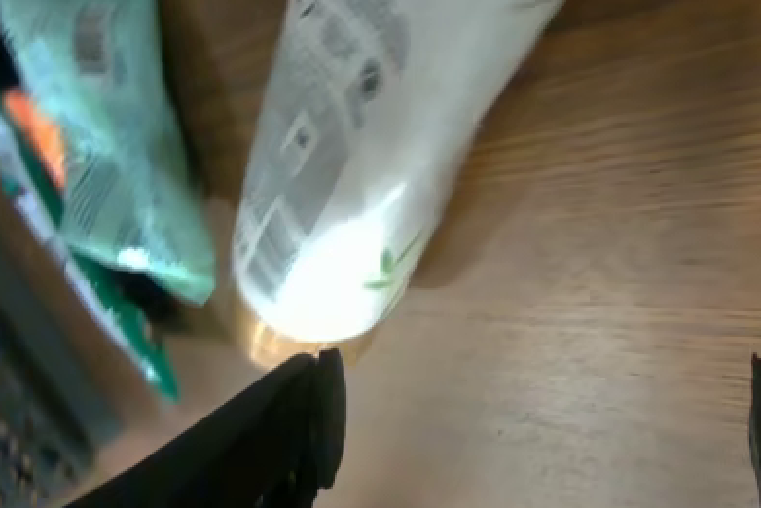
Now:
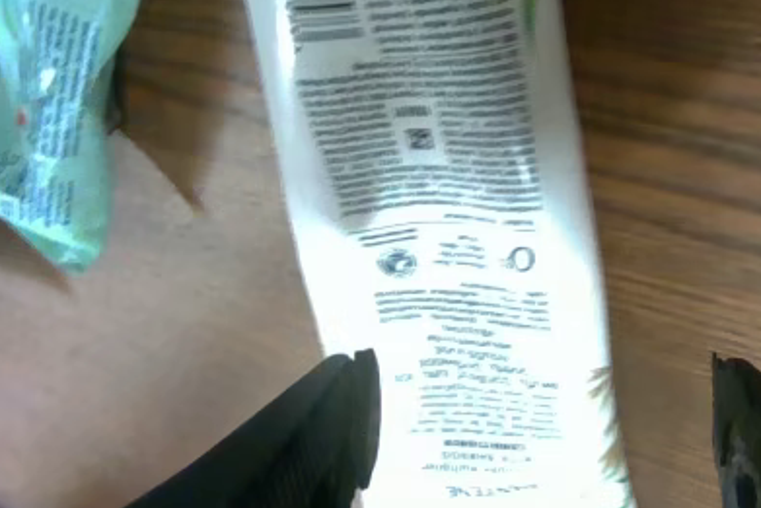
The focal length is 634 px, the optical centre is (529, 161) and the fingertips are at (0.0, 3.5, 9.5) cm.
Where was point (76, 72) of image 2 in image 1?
[137, 141]
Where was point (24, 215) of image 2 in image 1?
[150, 260]
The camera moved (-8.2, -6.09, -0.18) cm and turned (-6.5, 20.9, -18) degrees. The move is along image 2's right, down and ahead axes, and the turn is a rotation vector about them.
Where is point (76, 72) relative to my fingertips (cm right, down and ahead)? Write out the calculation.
In image 1: (137, 141)
Lens distortion: small
With the camera's turn undone = (137, 141) rotated by (6.5, -20.9, 18) degrees = (-260, -173)
Parallax in x = -260 - 76 = -336 px
Pixels from centre = -260 - 529 = -789 px
Depth = (focal length * move right - pixels from centre * move ahead) / parallax = (634 * (-8.2) - (-789) * (-0.18)) / (-336) = (-5198.8 - 142.02) / (-336) = -5340.82 / (-336) = 15.9 cm
Right of the camera = (x - centre x) * depth / focal length = (76 - 529) * 15.9 / 634 = -11.4 cm
Down from the camera = (y - centre y) * depth / focal length = (72 - 161) * 15.9 / 634 = -2.2 cm
From the fingertips = (right, down, depth) - fingertips = (-11.4, -2.2, 15.9) - (0.0, 3.5, 9.5) = (-11.4, -5.7, 6.4) cm
Between the fingers? no
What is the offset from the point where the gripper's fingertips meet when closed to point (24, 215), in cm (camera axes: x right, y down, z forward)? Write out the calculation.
In image 1: (150, 260)
Lens distortion: small
With the camera's turn undone = (150, 260) rotated by (6.5, -20.9, 18) degrees = (-278, -3)
Parallax in x = -278 - 24 = -302 px
Pixels from centre = -278 - 529 = -807 px
Depth = (focal length * move right - pixels from centre * move ahead) / parallax = (634 * (-8.2) - (-807) * (-0.18)) / (-302) = (-5198.8 - 145.26) / (-302) = -5344.06 / (-302) = 17.7 cm
Right of the camera ≈ -14.3 cm
Down from the camera ≈ 1.5 cm
From the fingertips = (right, down, depth) - fingertips = (-14.3, 1.5, 17.7) - (0.0, 3.5, 9.5) = (-14.3, -2.0, 8.2) cm
Between the fingers? no
